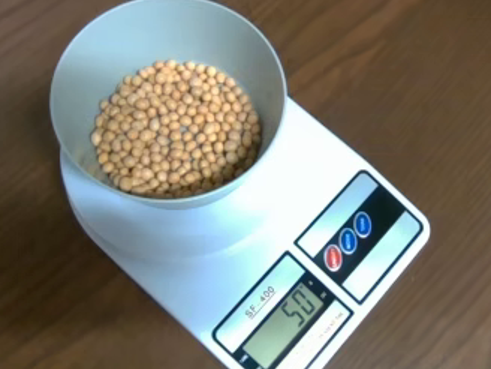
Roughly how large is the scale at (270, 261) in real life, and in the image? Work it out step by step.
Real span ≈ 22.4 cm
Opposite edges: (76, 37), (361, 322)
Span in pixels = √((361 - 76)² + (322 - 37)²) = 403 px
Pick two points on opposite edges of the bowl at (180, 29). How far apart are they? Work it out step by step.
Real span ≈ 11.9 cm
Opposite edges: (55, 68), (277, 130)
Span in pixels = √((277 - 55)² + (130 - 68)²) = 230 px
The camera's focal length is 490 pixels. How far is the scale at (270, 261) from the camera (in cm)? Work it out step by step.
Distance from the camera = focal length × real span / span in pixels = 490 × 22.4 / 403 = 27.2 cm
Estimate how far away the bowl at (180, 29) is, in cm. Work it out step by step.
Distance from the camera = focal length × real span / span in pixels = 490 × 11.9 / 230 = 25.4 cm
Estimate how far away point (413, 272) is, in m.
0.319
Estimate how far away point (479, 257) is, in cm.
32.5
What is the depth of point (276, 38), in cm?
36.0
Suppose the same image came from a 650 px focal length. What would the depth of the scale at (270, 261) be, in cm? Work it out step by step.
Distance from the camera = focal length × real span / span in pixels = 650 × 22.4 / 403 = 36.1 cm
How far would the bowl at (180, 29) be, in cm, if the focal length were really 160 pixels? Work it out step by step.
Distance from the camera = focal length × real span / span in pixels = 160 × 11.9 / 230 = 8.3 cm
